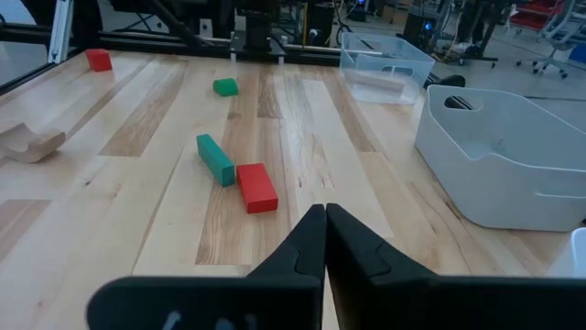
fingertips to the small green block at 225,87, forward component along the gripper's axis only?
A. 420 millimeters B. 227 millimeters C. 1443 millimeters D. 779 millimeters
A
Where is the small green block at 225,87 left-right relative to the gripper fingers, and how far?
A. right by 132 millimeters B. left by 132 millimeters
B
